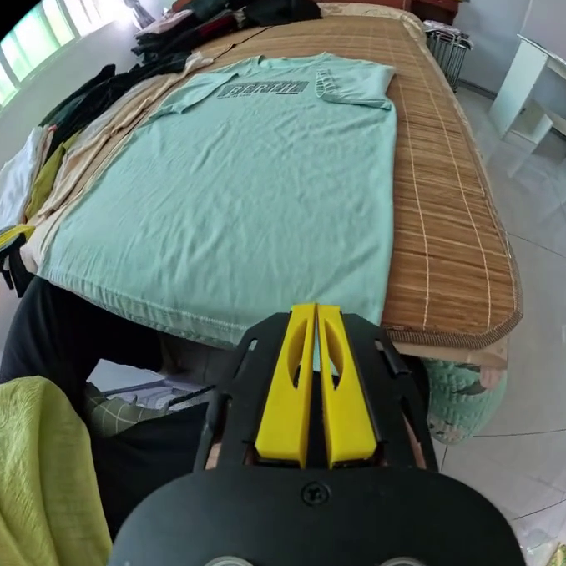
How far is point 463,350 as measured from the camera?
0.520 feet

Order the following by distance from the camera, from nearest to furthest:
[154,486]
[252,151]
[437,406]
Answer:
1. [154,486]
2. [437,406]
3. [252,151]

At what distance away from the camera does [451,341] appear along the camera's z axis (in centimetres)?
16.2

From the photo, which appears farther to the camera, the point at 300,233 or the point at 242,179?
the point at 242,179

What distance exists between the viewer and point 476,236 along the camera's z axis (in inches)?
7.48

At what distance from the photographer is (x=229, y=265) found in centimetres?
21.9

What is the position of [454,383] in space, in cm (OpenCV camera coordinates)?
(19.1, 10.9, 19.6)

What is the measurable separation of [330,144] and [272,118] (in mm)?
134

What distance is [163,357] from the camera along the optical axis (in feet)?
2.472

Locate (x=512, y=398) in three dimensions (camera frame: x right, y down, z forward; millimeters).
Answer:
(847, 405, 506)

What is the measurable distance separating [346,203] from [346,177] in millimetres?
53

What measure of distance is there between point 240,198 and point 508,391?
1033mm

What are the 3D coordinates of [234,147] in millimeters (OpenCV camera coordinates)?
(-81, -212, 336)

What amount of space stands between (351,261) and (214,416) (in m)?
0.163

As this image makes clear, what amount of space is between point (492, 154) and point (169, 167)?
165.4cm

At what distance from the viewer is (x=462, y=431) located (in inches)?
9.57

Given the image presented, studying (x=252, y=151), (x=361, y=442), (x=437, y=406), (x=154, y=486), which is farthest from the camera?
(x=252, y=151)

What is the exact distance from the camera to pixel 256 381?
0.075m

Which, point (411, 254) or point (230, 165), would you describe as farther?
point (230, 165)

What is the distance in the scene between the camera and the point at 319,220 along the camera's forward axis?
22.4 centimetres

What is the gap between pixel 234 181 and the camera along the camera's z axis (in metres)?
0.288

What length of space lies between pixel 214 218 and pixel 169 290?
3.55 inches

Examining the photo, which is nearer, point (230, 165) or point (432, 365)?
point (432, 365)
